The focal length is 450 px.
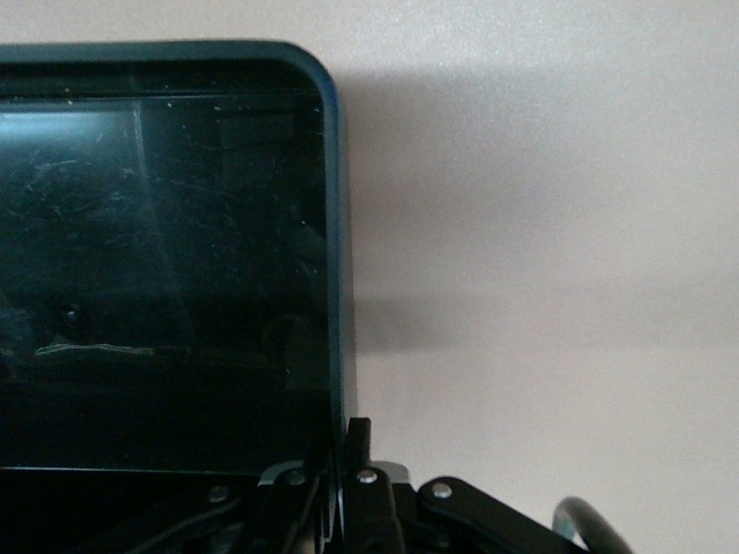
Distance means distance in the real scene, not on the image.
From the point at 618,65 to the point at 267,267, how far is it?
7.04 inches

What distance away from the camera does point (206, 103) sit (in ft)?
0.64

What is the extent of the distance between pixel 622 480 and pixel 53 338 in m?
0.34

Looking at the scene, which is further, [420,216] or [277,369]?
[277,369]

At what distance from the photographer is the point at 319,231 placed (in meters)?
0.21

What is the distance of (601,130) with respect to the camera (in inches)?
7.53

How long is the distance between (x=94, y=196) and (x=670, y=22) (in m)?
0.26

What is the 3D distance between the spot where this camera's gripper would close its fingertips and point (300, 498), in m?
0.06

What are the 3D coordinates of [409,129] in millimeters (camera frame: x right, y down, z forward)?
(16, -65, 194)

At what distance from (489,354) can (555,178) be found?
0.10m

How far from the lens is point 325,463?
0.422 ft

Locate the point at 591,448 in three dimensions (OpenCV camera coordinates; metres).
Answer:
(0.128, 0.099, 0.259)

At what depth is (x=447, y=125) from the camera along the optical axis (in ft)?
0.63

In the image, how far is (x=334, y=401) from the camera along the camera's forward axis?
5.49 inches

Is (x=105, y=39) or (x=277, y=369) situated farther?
(x=277, y=369)

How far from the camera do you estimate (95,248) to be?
0.742ft

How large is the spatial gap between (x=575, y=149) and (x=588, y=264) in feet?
0.18

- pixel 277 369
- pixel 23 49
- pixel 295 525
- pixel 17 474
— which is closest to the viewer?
pixel 295 525

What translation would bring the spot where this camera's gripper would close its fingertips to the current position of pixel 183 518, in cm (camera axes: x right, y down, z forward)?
(-3.2, -0.5, -6.4)

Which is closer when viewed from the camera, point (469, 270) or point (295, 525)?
point (295, 525)

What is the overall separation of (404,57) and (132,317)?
0.623ft

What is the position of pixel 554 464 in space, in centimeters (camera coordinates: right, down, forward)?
(10.9, 11.1, 26.5)

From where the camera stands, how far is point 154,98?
19.7 centimetres

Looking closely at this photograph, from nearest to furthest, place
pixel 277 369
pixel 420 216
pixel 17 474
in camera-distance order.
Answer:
pixel 420 216, pixel 277 369, pixel 17 474

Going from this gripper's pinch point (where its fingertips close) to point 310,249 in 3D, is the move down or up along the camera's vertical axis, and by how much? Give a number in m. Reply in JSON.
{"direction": "up", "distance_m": 0.074}

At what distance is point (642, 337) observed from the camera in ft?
0.75

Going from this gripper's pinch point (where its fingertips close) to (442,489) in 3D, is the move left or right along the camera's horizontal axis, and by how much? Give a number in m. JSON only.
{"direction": "right", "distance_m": 0.028}
